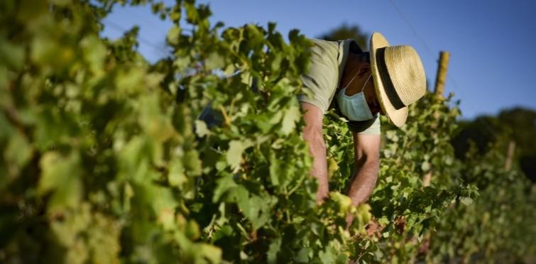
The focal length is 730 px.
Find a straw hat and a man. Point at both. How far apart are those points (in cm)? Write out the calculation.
Straw hat: pixel (396, 77), depth ≈ 232.5 cm
Man: pixel (358, 102), depth ≈ 237.1 cm
Difference in the image plane ≈ 13.8 cm
Depth difference = 237.1 - 232.5 = 4.6 cm
Total distance = √(difference in the image plane² + depth difference²) = √(13.8² + 4.6²) = 14.5 cm
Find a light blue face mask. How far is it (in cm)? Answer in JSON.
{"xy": [354, 103], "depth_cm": 236.9}
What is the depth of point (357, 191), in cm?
233.3
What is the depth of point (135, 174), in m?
1.463
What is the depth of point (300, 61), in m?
1.775
